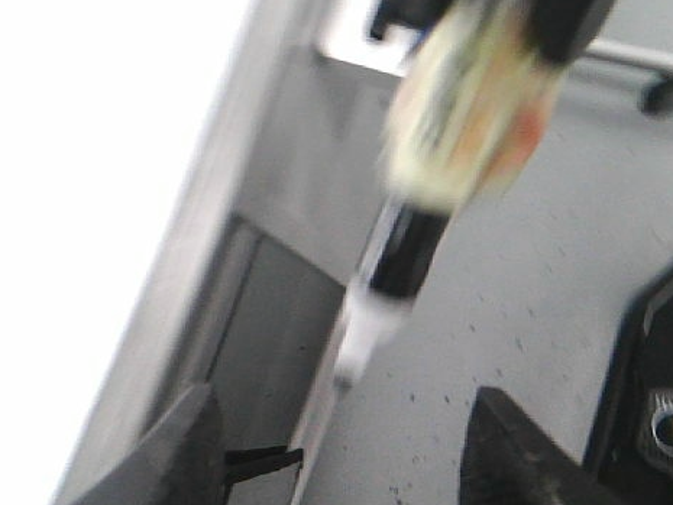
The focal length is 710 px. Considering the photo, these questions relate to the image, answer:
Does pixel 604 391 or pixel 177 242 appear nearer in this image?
pixel 177 242

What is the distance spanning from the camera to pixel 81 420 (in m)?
0.245

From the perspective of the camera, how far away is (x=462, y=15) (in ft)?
0.374

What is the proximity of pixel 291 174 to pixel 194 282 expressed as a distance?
6.96 inches

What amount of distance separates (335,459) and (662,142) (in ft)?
2.152

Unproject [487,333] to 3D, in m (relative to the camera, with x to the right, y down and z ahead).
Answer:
(0.215, 0.116, 1.022)

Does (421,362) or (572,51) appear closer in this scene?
(572,51)

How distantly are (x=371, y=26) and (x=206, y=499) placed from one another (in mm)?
362

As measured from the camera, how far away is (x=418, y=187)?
0.437 feet

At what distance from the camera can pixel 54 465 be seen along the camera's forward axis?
0.242m

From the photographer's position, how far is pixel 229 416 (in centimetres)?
48.1

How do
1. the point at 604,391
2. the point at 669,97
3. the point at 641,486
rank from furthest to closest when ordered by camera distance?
the point at 669,97 > the point at 604,391 > the point at 641,486

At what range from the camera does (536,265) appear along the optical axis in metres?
1.030

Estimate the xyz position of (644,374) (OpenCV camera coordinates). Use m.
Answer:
(0.357, 0.141, 0.833)

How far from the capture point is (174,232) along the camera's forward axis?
0.834 ft

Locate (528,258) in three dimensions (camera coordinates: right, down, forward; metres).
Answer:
(0.280, 0.008, 1.035)

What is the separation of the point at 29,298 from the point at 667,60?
97.4 cm

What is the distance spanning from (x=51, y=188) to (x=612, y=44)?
0.959 m

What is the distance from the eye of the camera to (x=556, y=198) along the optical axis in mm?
1046

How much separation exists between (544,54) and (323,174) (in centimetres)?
36.3

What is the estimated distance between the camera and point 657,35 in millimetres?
1064

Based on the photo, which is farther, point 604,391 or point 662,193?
point 662,193

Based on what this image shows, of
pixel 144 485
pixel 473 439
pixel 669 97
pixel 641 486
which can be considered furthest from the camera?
pixel 669 97
